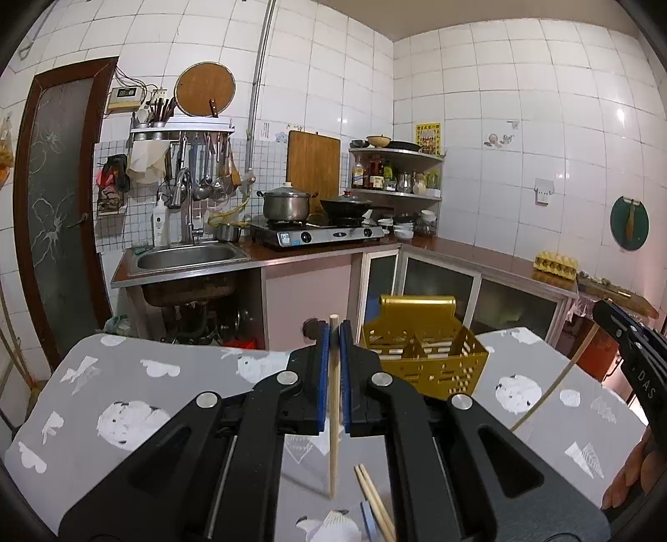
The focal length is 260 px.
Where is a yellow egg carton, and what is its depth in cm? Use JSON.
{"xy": [550, 262], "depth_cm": 108.7}
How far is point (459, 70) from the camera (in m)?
1.474
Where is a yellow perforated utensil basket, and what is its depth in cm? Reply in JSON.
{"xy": [417, 337], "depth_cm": 32.5}
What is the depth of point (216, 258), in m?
1.046
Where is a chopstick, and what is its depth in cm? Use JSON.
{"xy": [369, 486], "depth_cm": 20.1}
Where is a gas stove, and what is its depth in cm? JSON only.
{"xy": [281, 234], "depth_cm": 113.8}
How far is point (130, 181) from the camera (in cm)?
99.1
